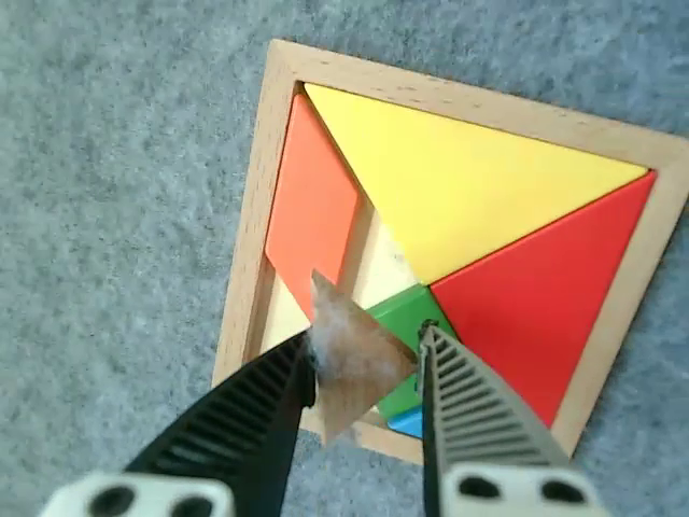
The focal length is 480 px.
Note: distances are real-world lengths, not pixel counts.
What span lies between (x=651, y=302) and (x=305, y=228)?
0.104m

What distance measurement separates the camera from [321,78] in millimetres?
134

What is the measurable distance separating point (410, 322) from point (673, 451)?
95 mm

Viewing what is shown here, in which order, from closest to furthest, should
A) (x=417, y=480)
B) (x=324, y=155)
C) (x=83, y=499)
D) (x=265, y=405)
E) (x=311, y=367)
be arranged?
1. (x=83, y=499)
2. (x=265, y=405)
3. (x=311, y=367)
4. (x=324, y=155)
5. (x=417, y=480)

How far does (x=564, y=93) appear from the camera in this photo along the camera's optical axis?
0.132 metres

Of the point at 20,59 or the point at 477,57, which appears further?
the point at 20,59

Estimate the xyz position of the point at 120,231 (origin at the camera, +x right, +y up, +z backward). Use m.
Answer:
(-0.077, 0.010, -0.168)

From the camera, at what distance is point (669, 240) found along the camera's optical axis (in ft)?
0.450

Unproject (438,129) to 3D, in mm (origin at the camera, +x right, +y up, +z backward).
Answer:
(26, 35, -132)

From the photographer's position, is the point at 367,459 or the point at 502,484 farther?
the point at 367,459

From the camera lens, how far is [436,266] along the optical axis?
0.143m

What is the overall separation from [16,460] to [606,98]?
0.257 meters

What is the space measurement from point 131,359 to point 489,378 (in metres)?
0.137

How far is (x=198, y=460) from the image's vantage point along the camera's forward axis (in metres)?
0.082

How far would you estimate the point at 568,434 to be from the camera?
15.0 cm

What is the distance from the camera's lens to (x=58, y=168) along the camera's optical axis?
16.6cm

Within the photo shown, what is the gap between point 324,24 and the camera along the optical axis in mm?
138

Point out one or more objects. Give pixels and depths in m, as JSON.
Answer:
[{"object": "small brownish triangle", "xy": [350, 377], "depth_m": 0.116}, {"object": "yellow triangle", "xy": [452, 183], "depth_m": 0.135}, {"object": "red triangle", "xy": [538, 303], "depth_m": 0.140}, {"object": "orange parallelogram", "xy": [313, 206], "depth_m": 0.143}]
